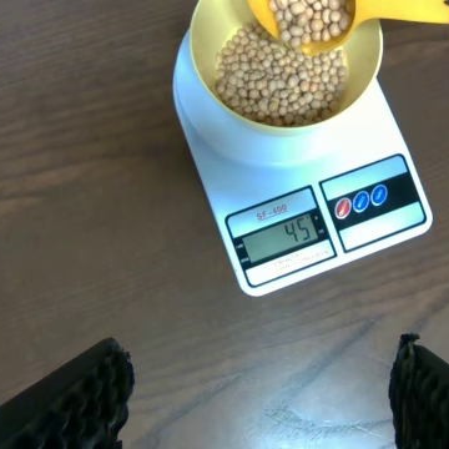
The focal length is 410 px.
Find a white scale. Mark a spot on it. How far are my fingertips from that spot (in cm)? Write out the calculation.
Where the fingertips would meet: pixel (261, 369), depth ≈ 9.5 cm
White scale: pixel (316, 193), depth ≈ 29.5 cm
Ahead = object depth − fingertip depth = 29.5 − 9.5 = 20.0 cm
Right of the fingertips ≈ 3.8 cm
Down from the fingertips ≈ -5.7 cm
Distance = √(ahead² + right² + down²) = √(20.0² + 3.8² + (-5.7)²) = 21.1 cm
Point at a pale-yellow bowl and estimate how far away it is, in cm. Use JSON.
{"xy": [213, 26], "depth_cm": 26.4}
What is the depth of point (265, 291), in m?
0.290
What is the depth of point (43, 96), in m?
0.325
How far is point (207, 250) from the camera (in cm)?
30.7
